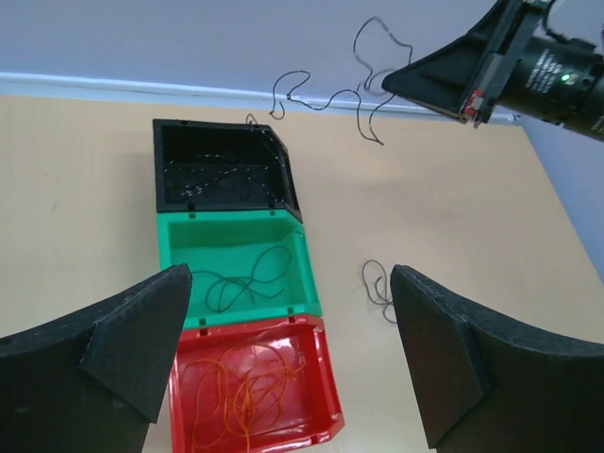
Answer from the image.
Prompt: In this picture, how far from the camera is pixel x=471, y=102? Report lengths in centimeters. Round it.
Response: Roughly 30 cm from the viewpoint.

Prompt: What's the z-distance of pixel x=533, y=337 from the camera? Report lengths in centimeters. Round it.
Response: The camera is 7 cm from pixel x=533, y=337.

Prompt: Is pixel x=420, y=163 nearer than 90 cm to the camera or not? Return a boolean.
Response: true

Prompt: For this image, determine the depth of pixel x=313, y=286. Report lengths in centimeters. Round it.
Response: Depth: 44 cm.

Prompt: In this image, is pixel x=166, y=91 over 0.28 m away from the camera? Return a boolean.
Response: true

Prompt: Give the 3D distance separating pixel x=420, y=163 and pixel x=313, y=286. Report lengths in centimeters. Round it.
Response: roughly 35 cm

